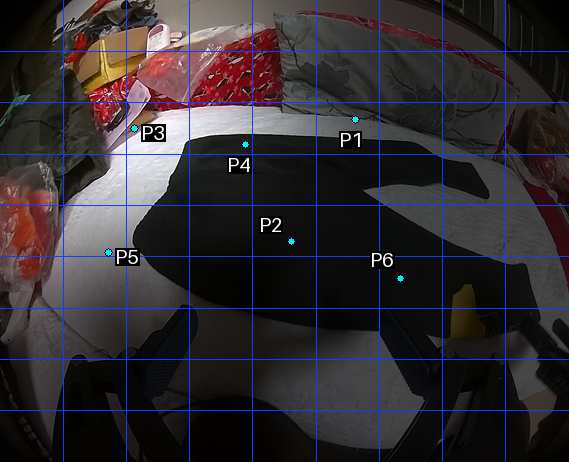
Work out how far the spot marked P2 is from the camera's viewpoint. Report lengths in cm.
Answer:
24.8
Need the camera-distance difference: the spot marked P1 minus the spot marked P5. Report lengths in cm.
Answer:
20.1
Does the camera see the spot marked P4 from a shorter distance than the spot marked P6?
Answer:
nope
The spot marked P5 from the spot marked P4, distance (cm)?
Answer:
30.4
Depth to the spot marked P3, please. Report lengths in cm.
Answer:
50.5
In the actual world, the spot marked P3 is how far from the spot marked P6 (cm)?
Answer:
78.2
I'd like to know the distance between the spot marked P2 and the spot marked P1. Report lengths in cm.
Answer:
41.4
